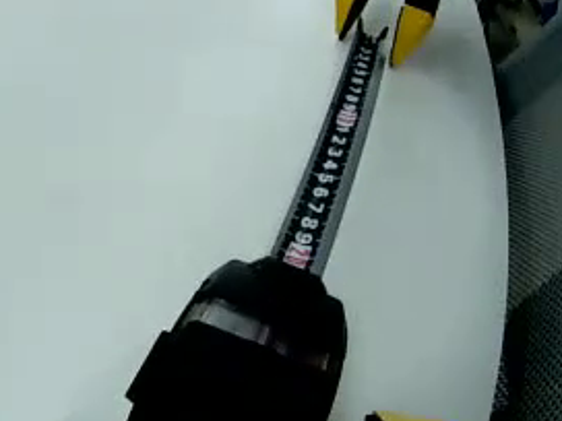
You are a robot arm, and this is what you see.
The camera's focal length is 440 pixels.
Query: Report the depth value at the black tape measure case located at (236, 397). Report lengths in m. Number only.
Result: 0.091
Query: i need the depth for the point at (461, 296)
Report lengths in m. Number only.
Result: 0.205
Query: Estimate depth: the point at (356, 246). Report lengths in m. Number only.
Result: 0.212
Query: What's nearer the camera in this picture, the point at (449, 98) or the point at (125, 256)?
Result: point at (125, 256)
Query: Compute the depth of the point at (366, 44) in camera coordinates. Report lengths in m. Number only.
Result: 0.313
